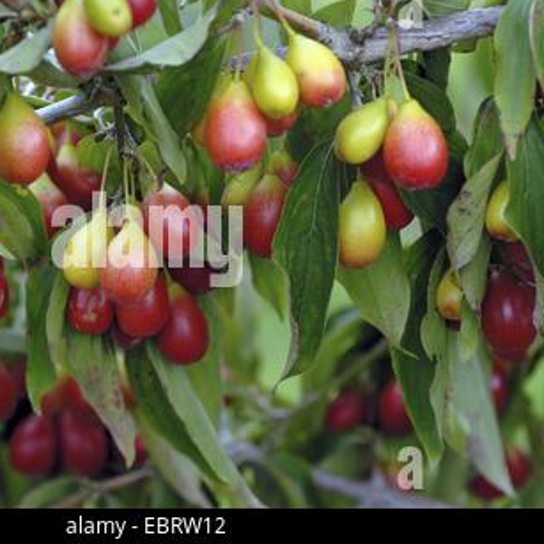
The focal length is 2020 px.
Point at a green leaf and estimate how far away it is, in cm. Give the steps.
Pixel: (309, 252)
Edges: (298, 373), (318, 146)
Span in the image = √((318 − 298)² + (373 − 146)²) = 228 px
True span ≈ 5.0 cm
Distance = focal length × true span ÷ span in the image = 2020 × 5.0 ÷ 228 = 44.3 cm
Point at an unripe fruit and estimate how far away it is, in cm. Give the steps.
Pixel: (234, 128)
Edges: (233, 80), (236, 170)
Span in the image = √((236 − 233)² + (170 − 80)²) = 90 px
True span ≈ 1.8 cm
Distance = focal length × true span ÷ span in the image = 2020 × 1.8 ÷ 90 = 40.4 cm
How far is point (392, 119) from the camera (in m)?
0.42
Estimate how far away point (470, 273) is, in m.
0.43
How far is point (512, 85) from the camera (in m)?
0.41
